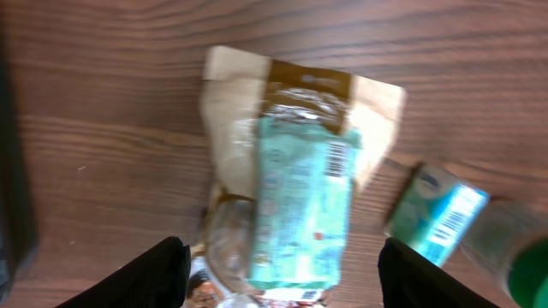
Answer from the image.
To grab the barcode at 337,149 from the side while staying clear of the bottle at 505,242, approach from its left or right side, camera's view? left
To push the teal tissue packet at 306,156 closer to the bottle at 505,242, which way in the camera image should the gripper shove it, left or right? right
